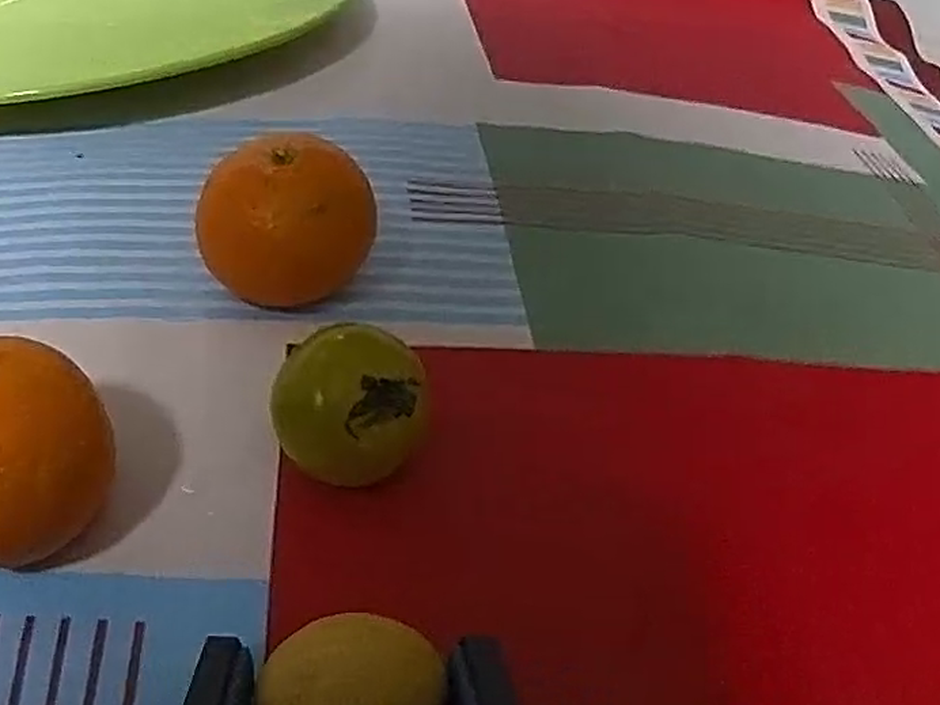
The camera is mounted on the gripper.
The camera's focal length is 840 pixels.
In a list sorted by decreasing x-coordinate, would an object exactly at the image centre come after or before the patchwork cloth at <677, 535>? after
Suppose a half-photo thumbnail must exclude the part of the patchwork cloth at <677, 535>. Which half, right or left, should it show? left
